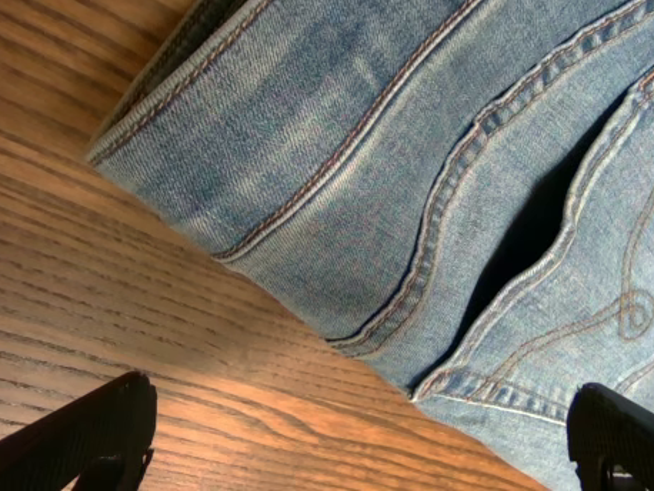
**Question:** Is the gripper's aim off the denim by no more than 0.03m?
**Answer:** nope

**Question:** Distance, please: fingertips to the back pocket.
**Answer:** 0.12m

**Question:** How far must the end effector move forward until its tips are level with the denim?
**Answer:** 0.07m

